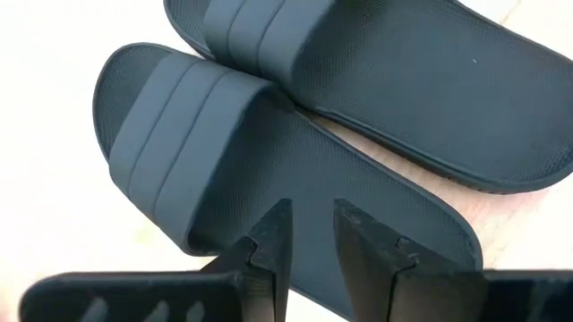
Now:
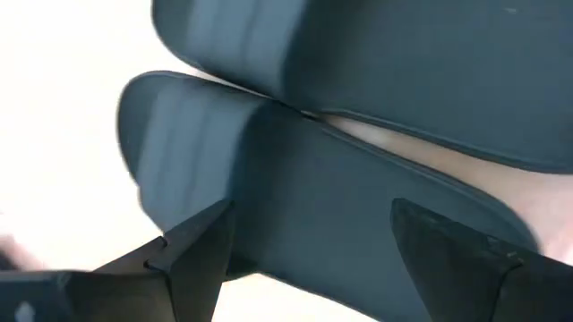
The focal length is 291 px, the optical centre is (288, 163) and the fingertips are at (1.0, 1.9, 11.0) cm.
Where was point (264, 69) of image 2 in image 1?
[278, 60]
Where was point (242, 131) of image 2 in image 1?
[246, 109]
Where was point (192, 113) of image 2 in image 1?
[195, 84]
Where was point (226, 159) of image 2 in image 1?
[225, 136]
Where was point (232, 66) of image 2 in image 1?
[245, 54]
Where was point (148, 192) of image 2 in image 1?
[124, 169]
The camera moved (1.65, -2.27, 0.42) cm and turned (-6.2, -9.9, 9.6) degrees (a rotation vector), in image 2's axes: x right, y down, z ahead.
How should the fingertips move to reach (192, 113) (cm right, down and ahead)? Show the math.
Same point in image 1: (195, 84)
Lens distortion: small
With the camera's turn undone = (195, 84) rotated by (6.2, 9.9, -9.6) degrees = (232, 66)
Disparity in y = 66 - 113 = -47 px
Pixels from centre = 66 - 163 = -97 px
Depth = (focal length * move down - pixels from centre * move ahead) / disparity = (291 * (-2.27) - (-97) * 0.42) / (-47) = (-660.57 - (-40.74)) / (-47) = -619.83 / (-47) = 13.2 cm
Right of the camera = (x - centre x) * depth / focal length = (192 - 288) * 13.2 / 291 = -4.4 cm
Down from the camera = (y - centre y) * depth / focal length = (113 - 163) * 13.2 / 291 = -2.3 cm
Offset = (right, down, depth) - fingertips = (-4.4, -2.3, 13.2) - (1.0, 1.9, 11.0) = (-5.4, -4.2, 2.2) cm
Would closing now pinch that exact spot? no
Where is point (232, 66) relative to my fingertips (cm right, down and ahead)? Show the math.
Same point in image 1: (245, 54)
Lens distortion: small
With the camera's turn undone = (245, 54) rotated by (6.2, 9.9, -9.6) degrees = (274, 24)
Disparity in x = 274 - 232 = 42 px
Pixels from centre = 274 - 288 = -14 px
Depth = (focal length * move right - pixels from centre * move ahead) / disparity = (291 * 1.65 - (-14) * 0.42) / 42 = (480.15 - (-5.88)) / 42 = 486.03 / 42 = 11.6 cm
Right of the camera = (x - centre x) * depth / focal length = (232 - 288) * 11.6 / 291 = -2.2 cm
Down from the camera = (y - centre y) * depth / focal length = (66 - 163) * 11.6 / 291 = -3.9 cm
Offset = (right, down, depth) - fingertips = (-2.2, -3.9, 11.6) - (1.0, 1.9, 11.0) = (-3.2, -5.8, 0.6) cm
Would closing now pinch that exact spot? no
